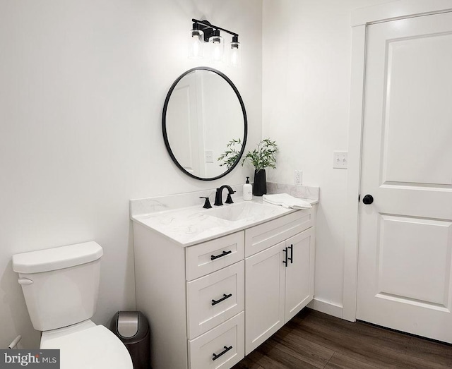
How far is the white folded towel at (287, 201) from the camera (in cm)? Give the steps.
Opposite edges: (263, 194), (310, 208)
Physical size: about 35.5 cm
Apparent size = sqrt((310 - 263)^2 + (208 - 194)^2) = 49 px
Focal length: about 310 px
Distance = focal length * physical size / apparent size = 310 * 35.5 / 49 = 224.6 cm
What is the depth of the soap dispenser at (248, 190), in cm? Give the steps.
Opposite edges: (247, 176), (247, 200)
Physical size: about 19.1 cm
Apparent size = 200 - 176 = 24 px
Distance = focal length * physical size / apparent size = 310 * 19.1 / 24 = 246.7 cm
